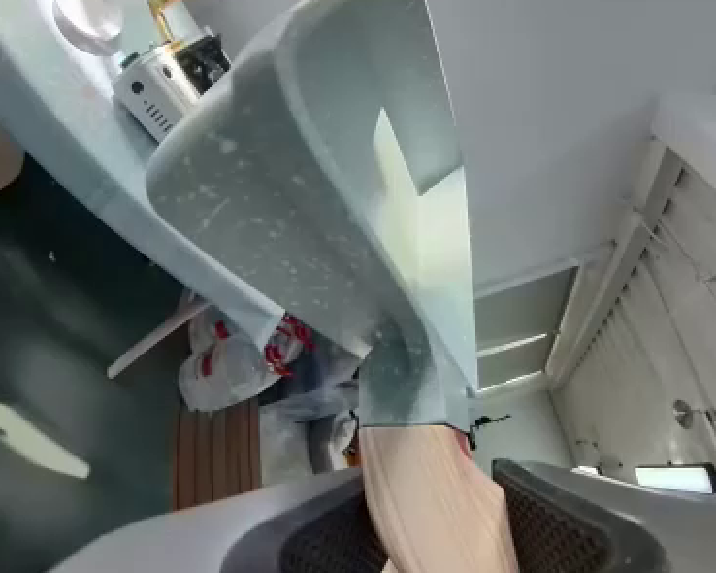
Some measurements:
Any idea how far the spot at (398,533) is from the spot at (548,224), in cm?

Somewhere around 184.8 centimetres.

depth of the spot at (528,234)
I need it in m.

It's 1.536 metres away.

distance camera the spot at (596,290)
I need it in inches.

About 80.8 inches from the camera.

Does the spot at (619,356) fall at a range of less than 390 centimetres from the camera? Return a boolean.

True

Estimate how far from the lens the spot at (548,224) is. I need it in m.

1.483 metres from the camera.

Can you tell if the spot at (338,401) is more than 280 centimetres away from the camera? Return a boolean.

False

